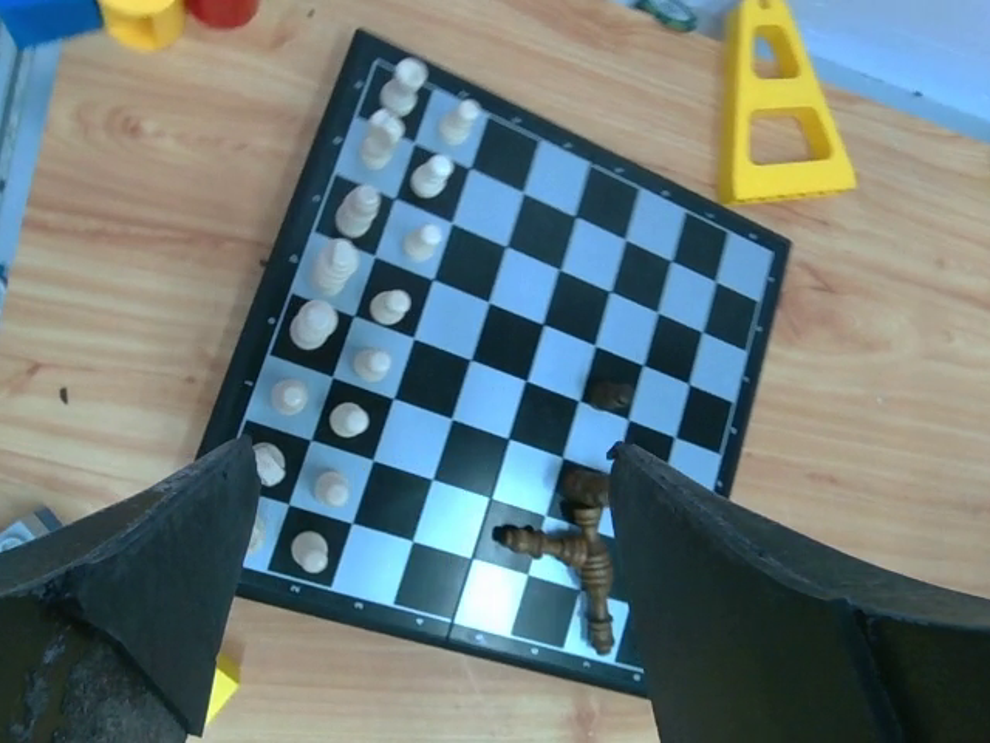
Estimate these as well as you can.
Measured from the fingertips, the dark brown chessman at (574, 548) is 8.4 inches away.
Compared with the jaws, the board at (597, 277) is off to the right.
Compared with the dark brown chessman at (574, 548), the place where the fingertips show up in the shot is higher.
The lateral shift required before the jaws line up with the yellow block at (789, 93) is 8.6 inches to the right.
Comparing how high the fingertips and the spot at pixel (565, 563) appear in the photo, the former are higher.
